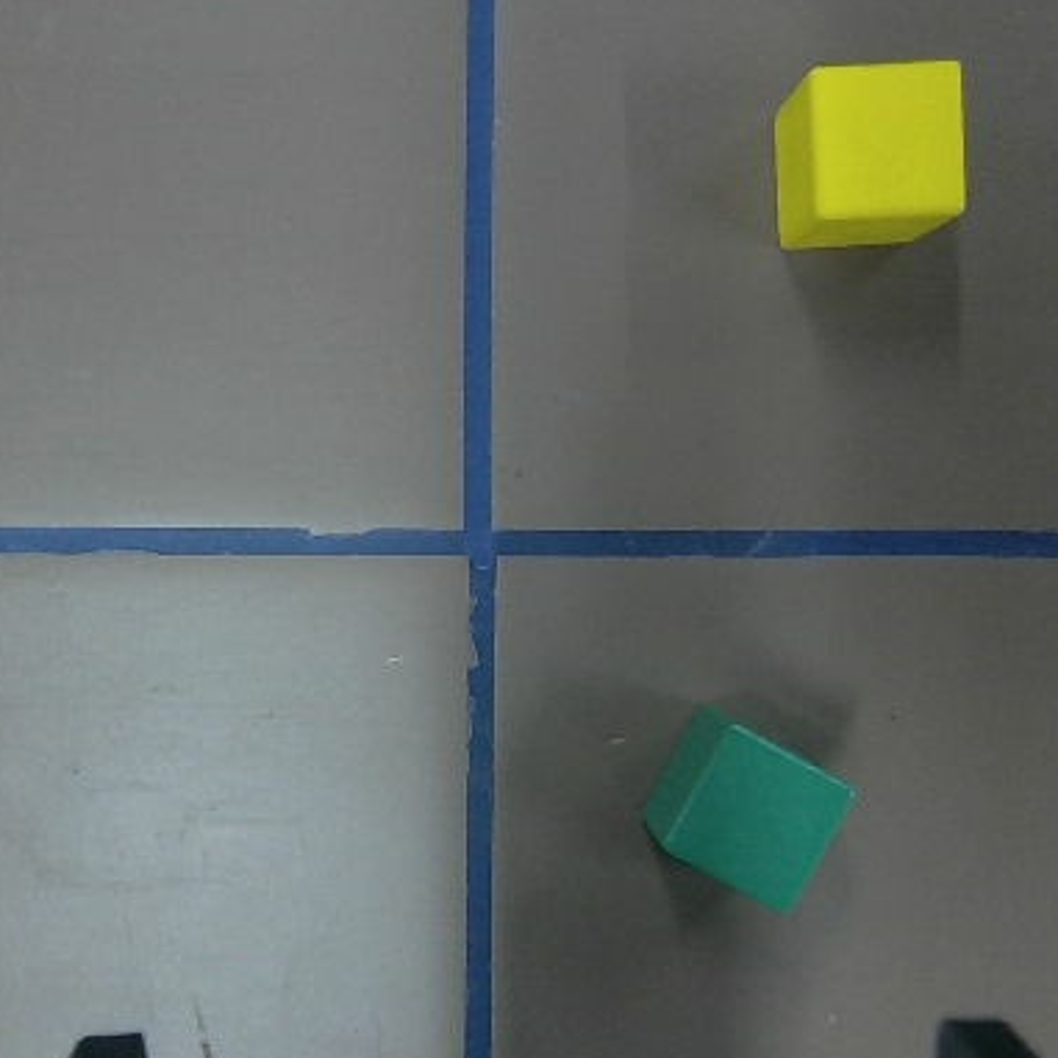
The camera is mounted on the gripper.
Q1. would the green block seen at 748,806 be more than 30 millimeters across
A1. Yes.

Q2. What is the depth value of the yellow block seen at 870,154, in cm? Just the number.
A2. 42

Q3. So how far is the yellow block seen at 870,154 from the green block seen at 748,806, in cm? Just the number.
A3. 22

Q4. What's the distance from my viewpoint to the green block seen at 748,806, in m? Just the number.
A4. 0.43

